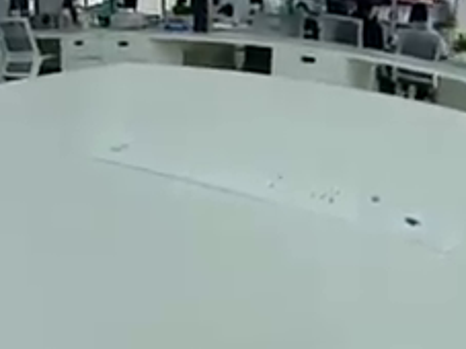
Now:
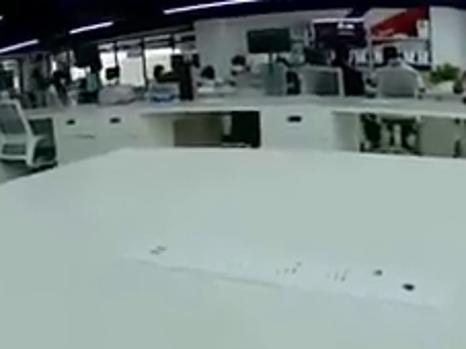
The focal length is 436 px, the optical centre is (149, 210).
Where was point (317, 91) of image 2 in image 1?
[334, 39]
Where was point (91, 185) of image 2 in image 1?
[77, 91]
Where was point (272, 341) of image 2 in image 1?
[236, 258]
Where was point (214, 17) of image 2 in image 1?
out of view
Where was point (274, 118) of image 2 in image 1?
[287, 56]
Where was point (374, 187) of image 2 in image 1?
[383, 122]
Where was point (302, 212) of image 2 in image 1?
[300, 132]
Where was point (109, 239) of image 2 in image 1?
[78, 137]
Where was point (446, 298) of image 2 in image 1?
[458, 242]
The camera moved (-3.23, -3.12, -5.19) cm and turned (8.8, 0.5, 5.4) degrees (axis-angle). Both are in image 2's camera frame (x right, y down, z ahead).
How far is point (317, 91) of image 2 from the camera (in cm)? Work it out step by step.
Same point in image 1: (334, 39)
Lens distortion: too large to triangulate
Estimated depth ≈ 379.0 cm
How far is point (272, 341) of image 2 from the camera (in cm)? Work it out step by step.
Same point in image 1: (236, 258)
Lens distortion: too large to triangulate
Estimated depth ≈ 25.7 cm
